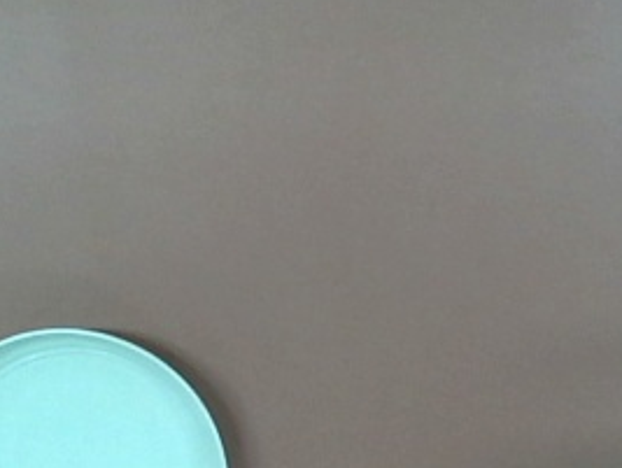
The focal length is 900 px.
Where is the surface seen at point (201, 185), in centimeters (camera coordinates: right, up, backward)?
(-6.8, 2.9, -56.9)

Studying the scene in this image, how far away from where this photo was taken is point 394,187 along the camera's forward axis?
569 mm

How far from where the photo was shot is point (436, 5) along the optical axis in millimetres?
560

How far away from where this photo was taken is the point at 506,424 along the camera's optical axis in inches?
22.88

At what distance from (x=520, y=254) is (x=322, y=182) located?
134mm

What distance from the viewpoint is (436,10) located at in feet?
1.838

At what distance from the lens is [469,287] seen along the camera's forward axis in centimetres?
57.4

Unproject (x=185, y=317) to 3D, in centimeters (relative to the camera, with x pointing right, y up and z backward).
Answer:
(-8.0, -5.4, -57.6)

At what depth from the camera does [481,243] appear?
1.874ft

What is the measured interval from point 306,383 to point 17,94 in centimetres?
25.3

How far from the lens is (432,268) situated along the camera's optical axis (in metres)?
0.573

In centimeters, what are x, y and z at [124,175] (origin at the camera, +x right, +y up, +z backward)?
(-11.5, 3.5, -56.9)

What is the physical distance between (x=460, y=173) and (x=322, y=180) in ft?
0.282

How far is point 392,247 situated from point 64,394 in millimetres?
230

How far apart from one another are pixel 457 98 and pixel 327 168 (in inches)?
3.58

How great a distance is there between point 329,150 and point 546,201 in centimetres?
14.0

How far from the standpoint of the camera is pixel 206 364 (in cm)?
57.8

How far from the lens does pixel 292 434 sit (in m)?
0.582
